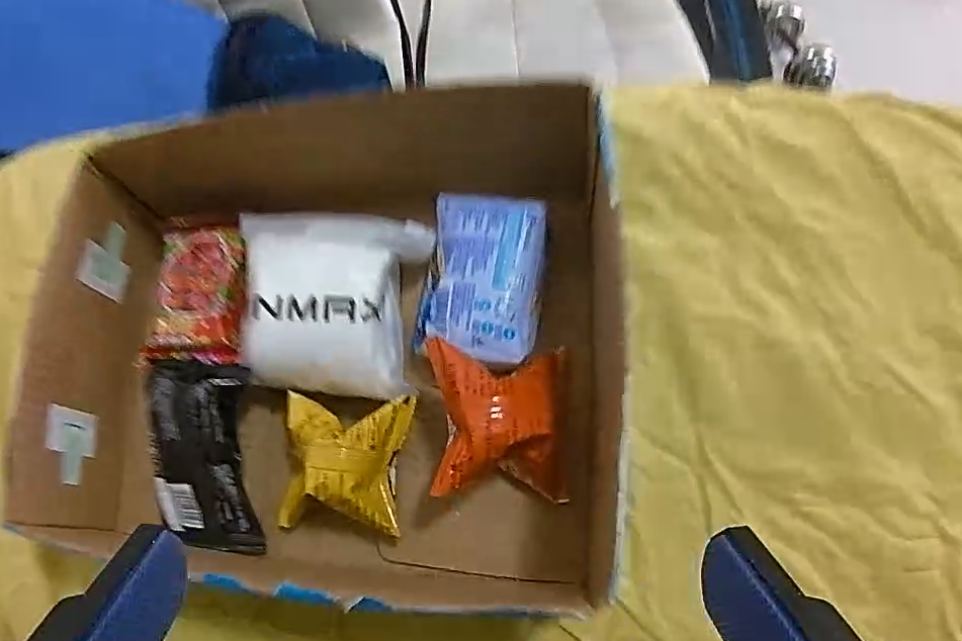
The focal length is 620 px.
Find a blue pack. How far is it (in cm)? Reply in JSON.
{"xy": [483, 293], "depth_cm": 33.6}
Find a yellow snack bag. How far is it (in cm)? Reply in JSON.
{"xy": [347, 467], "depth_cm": 32.1}
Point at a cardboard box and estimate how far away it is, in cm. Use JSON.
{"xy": [483, 549], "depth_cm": 33.8}
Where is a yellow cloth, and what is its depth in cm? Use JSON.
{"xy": [887, 362], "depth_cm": 32.7}
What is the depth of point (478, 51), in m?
0.856
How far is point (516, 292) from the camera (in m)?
0.337
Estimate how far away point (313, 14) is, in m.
0.873
